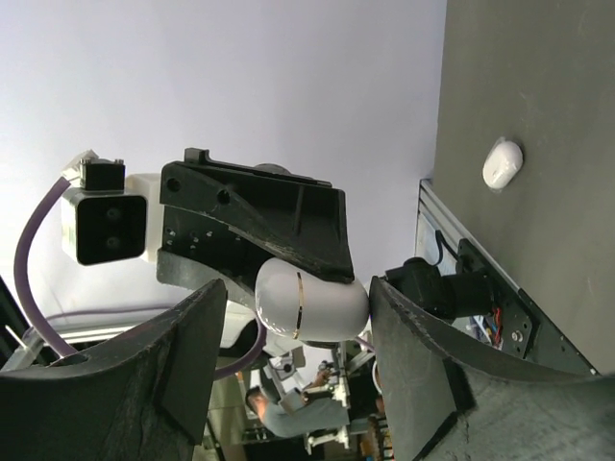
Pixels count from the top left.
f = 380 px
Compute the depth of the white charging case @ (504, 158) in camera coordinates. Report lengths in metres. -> The camera is 0.433 metres from the white charging case @ (504, 158).
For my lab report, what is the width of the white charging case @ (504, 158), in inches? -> I'd say 1.5 inches.
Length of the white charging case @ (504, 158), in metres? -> I'd guess 0.060 metres.
